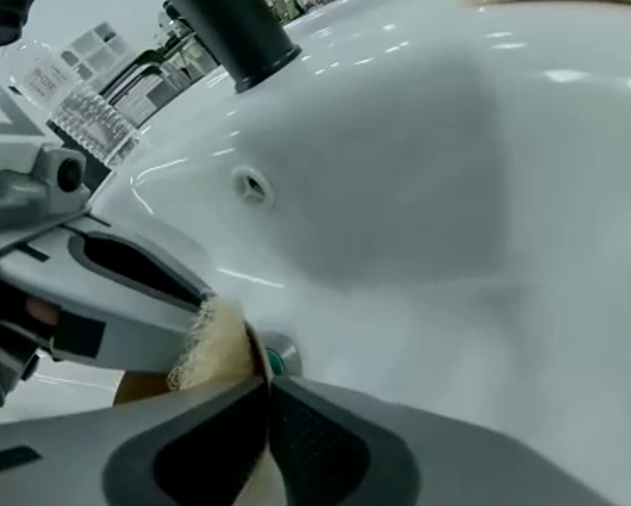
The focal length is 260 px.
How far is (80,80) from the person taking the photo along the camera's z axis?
183mm

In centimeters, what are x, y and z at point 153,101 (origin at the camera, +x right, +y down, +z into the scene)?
(-208.1, -204.9, 262.4)

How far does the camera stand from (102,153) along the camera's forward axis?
24.8 cm

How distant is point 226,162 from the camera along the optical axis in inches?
5.27

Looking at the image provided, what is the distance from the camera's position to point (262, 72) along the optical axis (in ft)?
0.390

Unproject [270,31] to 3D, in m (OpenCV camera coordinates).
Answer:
(-0.020, -0.121, 0.110)

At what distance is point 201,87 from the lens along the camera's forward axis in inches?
7.70

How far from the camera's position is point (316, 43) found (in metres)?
0.113

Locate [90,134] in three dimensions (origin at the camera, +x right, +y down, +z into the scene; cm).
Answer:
(-27.4, -15.0, 22.3)

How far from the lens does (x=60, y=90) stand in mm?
166

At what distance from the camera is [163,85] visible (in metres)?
2.725

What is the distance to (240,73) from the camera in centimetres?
12.1
